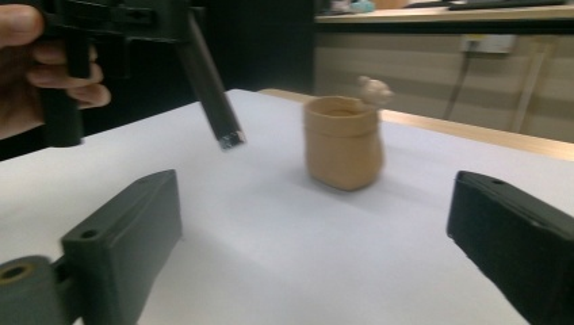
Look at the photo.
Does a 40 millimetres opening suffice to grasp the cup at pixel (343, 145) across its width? No
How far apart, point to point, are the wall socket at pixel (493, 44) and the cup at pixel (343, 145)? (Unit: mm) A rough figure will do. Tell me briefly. Looks like 1249 millimetres.
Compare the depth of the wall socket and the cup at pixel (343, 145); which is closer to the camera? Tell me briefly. The cup is nearer.
